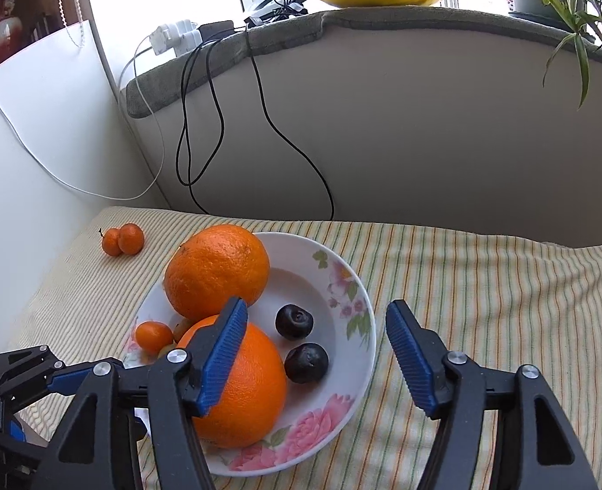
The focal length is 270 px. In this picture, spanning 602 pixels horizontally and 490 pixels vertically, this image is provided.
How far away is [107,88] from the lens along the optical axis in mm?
388

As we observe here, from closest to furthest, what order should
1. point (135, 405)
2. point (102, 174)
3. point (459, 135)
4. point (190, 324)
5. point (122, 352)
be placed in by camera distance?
point (135, 405) < point (190, 324) < point (122, 352) < point (459, 135) < point (102, 174)

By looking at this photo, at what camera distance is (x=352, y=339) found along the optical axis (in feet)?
0.483

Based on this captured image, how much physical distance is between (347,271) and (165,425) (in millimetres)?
141

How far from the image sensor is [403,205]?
38.0cm

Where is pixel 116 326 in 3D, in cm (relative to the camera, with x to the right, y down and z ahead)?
(-19.1, 8.6, 22.5)

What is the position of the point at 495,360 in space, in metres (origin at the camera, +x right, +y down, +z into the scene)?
(0.124, 0.076, 0.131)

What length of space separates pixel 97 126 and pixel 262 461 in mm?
597

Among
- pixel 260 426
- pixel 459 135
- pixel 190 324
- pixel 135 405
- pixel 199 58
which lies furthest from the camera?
pixel 199 58

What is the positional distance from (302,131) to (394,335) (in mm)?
316

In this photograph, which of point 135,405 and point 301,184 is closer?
point 135,405

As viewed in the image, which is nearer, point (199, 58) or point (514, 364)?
point (514, 364)

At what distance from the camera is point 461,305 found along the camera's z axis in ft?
0.538

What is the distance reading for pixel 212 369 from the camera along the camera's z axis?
0.252 feet

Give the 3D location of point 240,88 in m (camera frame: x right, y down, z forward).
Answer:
(-0.086, -0.213, 0.324)

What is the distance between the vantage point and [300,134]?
35.3 cm

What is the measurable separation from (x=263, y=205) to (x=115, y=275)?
0.921ft

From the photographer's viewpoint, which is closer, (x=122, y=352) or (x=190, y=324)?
(x=190, y=324)

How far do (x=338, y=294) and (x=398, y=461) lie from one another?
0.373 feet

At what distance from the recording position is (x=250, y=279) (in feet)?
0.510

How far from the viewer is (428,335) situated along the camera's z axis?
8.4cm

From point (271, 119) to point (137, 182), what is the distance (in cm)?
36.9

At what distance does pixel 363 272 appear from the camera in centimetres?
20.8
